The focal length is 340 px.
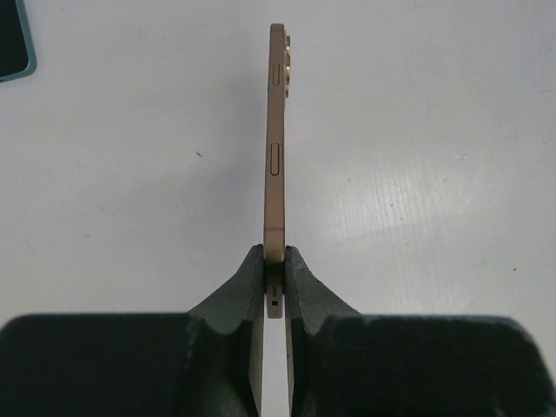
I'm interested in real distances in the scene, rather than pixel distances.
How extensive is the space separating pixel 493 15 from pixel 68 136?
0.381m

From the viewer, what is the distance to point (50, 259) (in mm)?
314

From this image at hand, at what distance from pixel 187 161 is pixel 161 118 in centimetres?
4.5

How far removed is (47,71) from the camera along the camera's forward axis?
308mm

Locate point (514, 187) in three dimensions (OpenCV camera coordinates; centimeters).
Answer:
(19.4, -2.2, 27.9)

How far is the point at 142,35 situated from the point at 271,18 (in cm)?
11.5

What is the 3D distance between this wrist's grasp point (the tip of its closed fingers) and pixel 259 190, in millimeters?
152

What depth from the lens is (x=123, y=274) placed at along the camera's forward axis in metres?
0.309

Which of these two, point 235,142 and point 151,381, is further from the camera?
point 235,142

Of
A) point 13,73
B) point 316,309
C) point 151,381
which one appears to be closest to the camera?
point 151,381

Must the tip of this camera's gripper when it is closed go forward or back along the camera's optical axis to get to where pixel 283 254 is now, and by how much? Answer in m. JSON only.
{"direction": "back", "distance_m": 0.020}

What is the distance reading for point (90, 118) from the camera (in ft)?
1.004

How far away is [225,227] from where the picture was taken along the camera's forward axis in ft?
0.982

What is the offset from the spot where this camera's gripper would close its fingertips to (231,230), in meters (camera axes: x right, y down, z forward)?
(-0.041, -0.002, 0.150)

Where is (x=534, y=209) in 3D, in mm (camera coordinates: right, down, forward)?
(210, -3, 279)

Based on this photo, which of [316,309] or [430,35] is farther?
[430,35]

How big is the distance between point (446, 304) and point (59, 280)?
348mm

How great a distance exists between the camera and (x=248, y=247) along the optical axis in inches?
11.75

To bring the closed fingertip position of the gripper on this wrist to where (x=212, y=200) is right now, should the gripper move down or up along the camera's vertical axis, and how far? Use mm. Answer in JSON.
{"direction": "up", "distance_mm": 29}

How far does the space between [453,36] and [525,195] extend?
0.144 metres

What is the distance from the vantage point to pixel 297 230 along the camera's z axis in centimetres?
29.4

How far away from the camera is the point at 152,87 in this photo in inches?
11.83

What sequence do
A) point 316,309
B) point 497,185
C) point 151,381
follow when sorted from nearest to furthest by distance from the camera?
point 151,381, point 316,309, point 497,185

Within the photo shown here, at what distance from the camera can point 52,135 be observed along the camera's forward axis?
31.0 centimetres

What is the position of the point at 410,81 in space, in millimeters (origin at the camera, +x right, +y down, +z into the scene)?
(109, -111, 283)

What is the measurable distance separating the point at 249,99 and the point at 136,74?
10.5 centimetres

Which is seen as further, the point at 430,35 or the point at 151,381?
the point at 430,35
